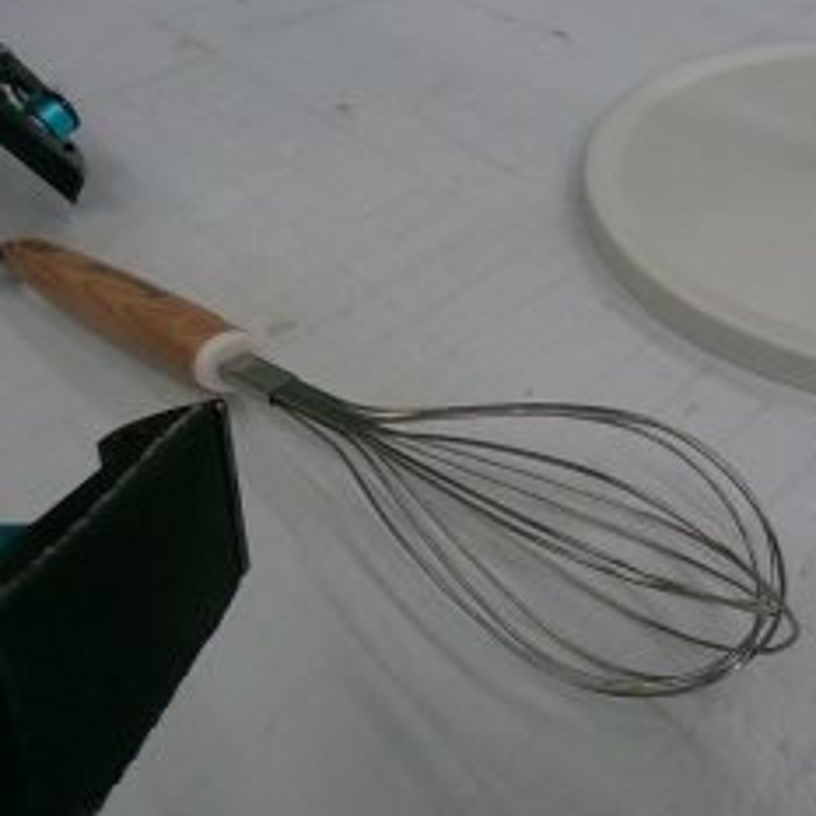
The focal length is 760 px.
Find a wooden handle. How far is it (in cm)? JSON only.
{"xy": [124, 306], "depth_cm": 22.6}
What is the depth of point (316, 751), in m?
0.152
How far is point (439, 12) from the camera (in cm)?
41.0
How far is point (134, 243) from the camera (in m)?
0.277
